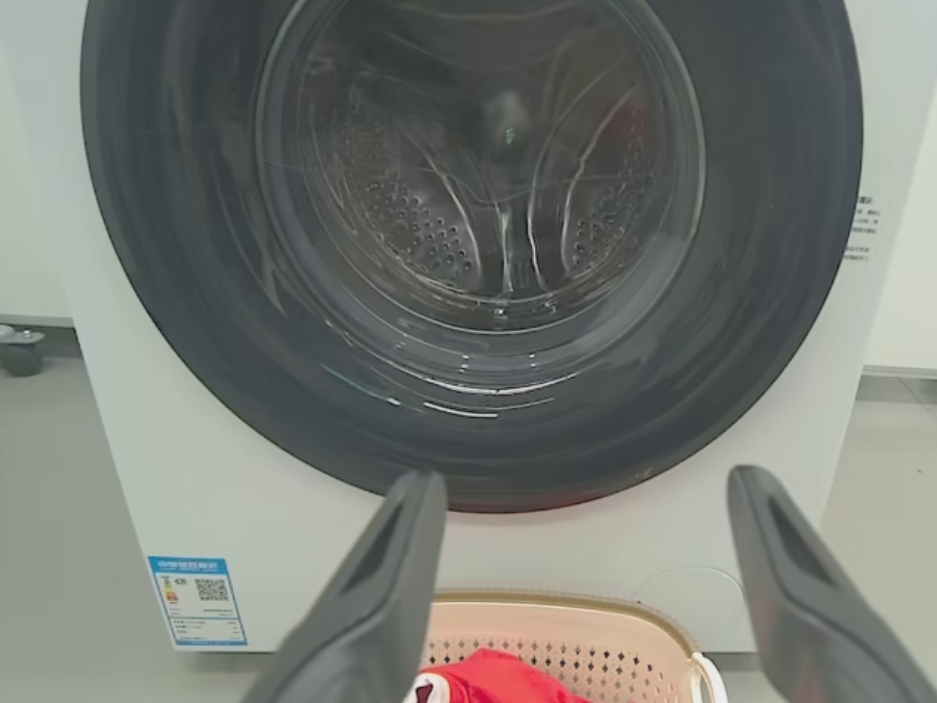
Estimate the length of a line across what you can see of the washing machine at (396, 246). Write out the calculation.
Actual span ≈ 55.5 cm
Edge pixels: (57, 246), (887, 246)
Span in pixels = 887 - 57 = 830 px
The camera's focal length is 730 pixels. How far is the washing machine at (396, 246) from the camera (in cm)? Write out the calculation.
Distance from the camera = focal length × actual span / span in pixels = 730 × 55.5 / 830 = 48.8 cm
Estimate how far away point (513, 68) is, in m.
0.476
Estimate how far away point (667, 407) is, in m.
0.506
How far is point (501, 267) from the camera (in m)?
0.538
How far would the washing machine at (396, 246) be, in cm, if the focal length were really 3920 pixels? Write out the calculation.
Distance from the camera = focal length × actual span / span in pixels = 3920 × 55.5 / 830 = 262.1 cm
